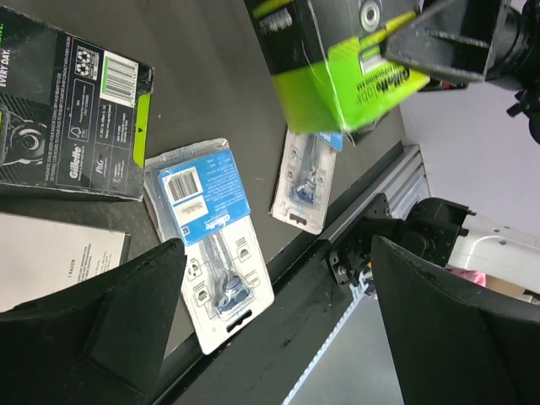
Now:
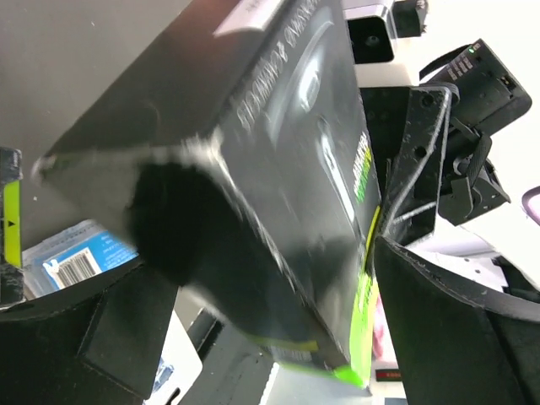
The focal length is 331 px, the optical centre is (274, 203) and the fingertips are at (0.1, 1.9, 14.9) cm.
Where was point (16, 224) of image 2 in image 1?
[143, 132]
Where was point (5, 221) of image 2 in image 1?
[136, 127]
